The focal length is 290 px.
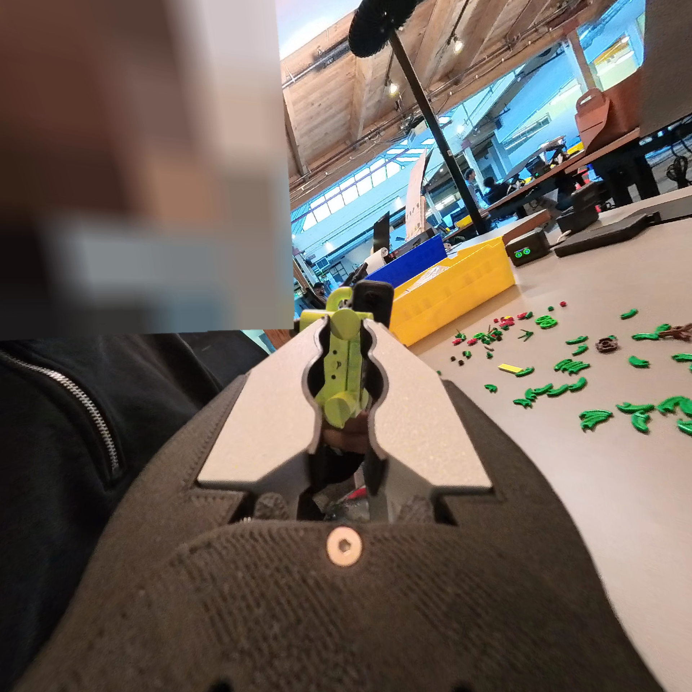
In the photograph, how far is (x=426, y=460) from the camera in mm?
68

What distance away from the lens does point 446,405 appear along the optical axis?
84 millimetres

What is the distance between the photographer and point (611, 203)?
8.469ft

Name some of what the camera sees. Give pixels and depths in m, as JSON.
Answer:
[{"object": "yellow bin", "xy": [456, 288], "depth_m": 0.590}]

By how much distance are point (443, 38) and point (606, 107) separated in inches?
170.75

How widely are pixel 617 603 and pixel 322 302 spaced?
2627mm

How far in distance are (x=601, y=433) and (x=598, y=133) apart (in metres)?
2.48

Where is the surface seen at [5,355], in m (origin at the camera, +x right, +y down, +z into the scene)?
(-0.191, 0.005, 0.163)

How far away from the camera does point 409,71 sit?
1.52 metres

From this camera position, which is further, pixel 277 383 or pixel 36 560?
pixel 36 560

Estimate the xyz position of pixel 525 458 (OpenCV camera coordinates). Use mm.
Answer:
(43, 27, 69)

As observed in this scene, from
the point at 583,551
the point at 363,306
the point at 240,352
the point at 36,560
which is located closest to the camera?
the point at 583,551

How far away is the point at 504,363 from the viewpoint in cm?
35.1

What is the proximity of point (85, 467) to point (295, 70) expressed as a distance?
15.702 ft

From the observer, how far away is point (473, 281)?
0.59 m

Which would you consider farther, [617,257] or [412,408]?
[617,257]

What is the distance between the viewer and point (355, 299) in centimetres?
32.6

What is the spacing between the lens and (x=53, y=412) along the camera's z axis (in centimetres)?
16.5
